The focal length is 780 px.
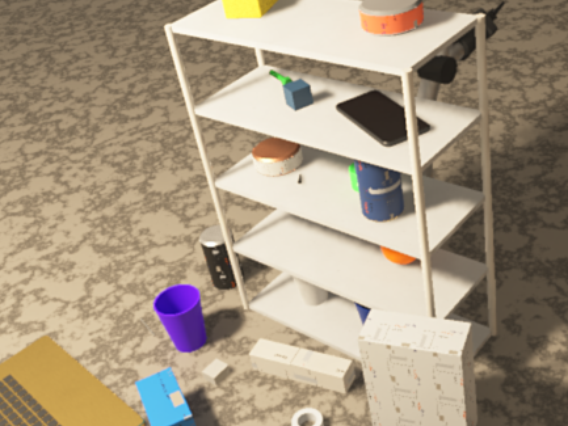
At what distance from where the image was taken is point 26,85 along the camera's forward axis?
2.683 m

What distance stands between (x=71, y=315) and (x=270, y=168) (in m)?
0.575

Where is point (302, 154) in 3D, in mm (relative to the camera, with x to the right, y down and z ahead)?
(33, -105, 1380)

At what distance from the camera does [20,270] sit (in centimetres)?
177.2

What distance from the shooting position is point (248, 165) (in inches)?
54.33

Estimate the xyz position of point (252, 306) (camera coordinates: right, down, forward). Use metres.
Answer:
(-0.060, 0.180, 1.510)

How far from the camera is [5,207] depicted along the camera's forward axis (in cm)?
201.9

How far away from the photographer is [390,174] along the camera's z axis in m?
1.121

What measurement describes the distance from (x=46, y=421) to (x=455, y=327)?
2.396 feet

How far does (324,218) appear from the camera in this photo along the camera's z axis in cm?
120.5

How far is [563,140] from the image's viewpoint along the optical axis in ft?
5.912

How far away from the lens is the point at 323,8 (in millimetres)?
1144

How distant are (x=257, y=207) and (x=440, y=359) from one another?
824 millimetres
